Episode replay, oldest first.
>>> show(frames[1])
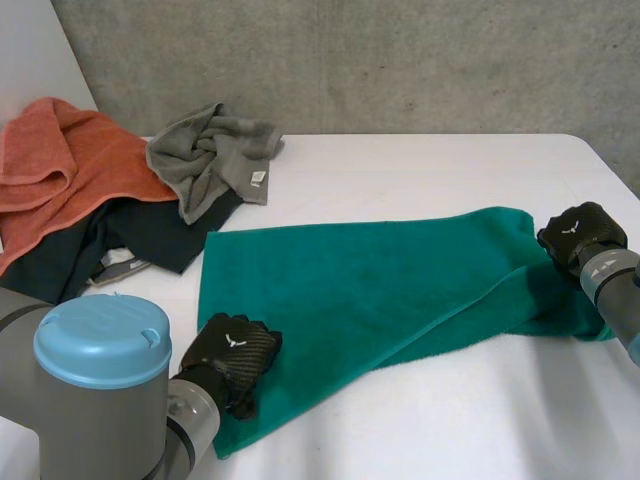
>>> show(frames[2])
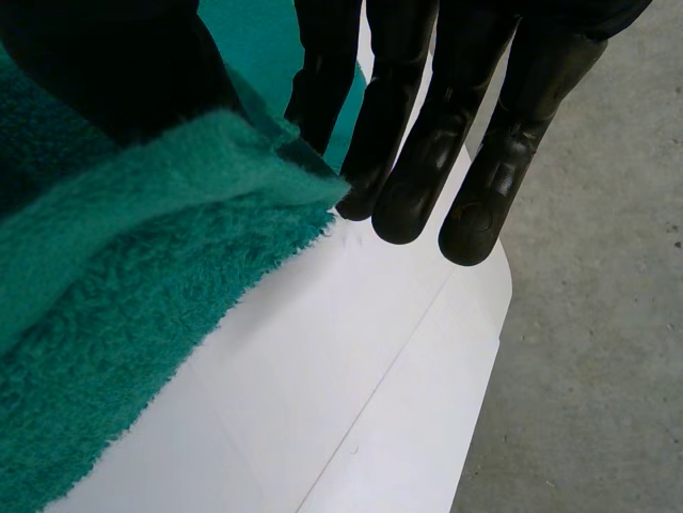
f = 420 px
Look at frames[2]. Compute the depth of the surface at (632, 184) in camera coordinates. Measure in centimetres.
53.8 cm.
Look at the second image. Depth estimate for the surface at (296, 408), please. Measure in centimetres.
21.9 cm.
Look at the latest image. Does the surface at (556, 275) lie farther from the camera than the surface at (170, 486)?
Yes.
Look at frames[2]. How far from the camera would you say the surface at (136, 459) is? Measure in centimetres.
15.0 cm.
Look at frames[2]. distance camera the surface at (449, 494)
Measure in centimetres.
32.1 cm.
